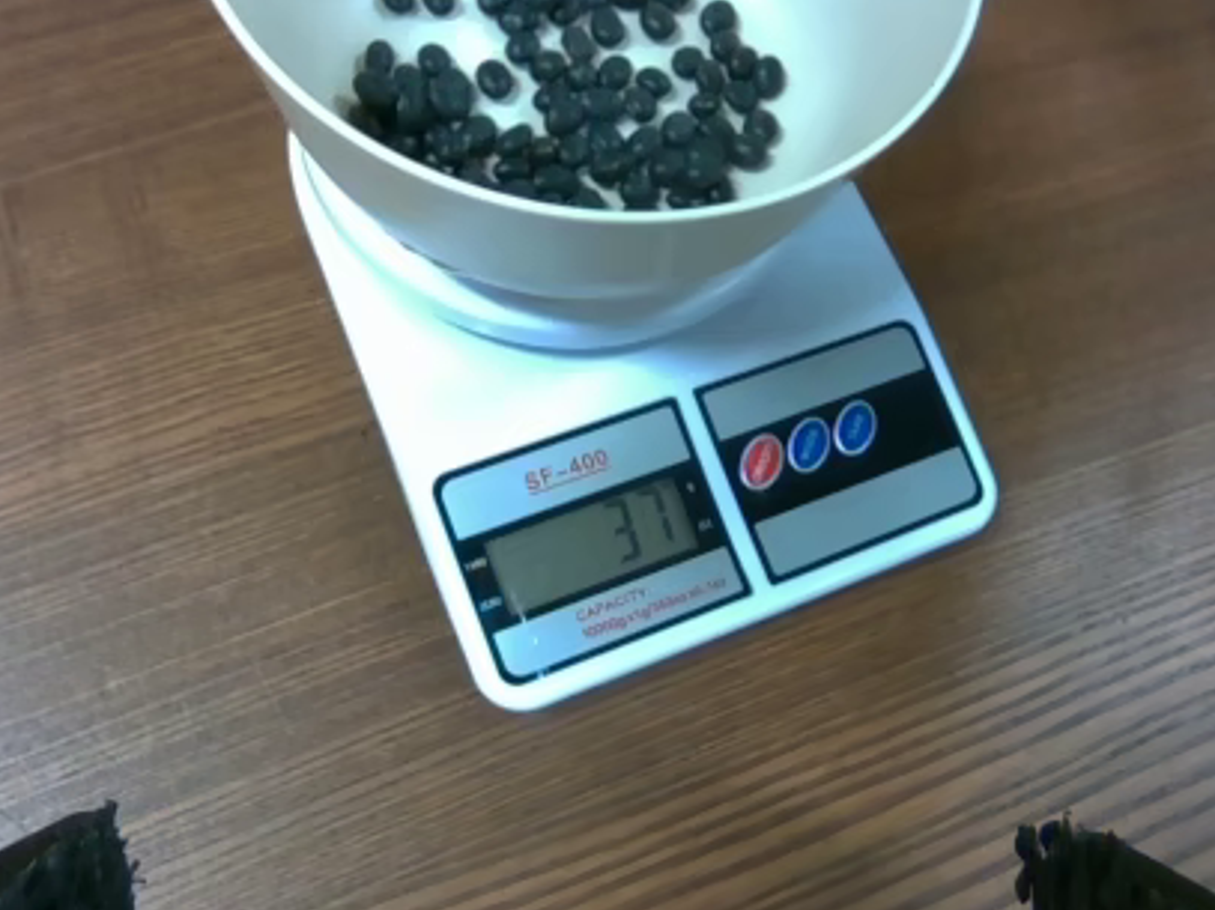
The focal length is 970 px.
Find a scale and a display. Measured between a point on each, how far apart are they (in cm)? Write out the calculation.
Scale: at (664, 484), depth ≈ 25.2 cm
Display: at (583, 547), depth ≈ 24.6 cm
Difference in the image plane ≈ 2.6 cm
Depth difference = 25.2 − 24.6 = 0.6 cm
Total distance = √(difference in the image plane² + depth difference²) = √(2.6² + 0.6²) = 2.7 cm
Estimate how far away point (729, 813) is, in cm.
25.0
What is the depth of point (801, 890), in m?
0.247
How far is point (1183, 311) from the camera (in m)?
0.311
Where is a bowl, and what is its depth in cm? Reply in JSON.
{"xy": [870, 46], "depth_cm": 23.9}
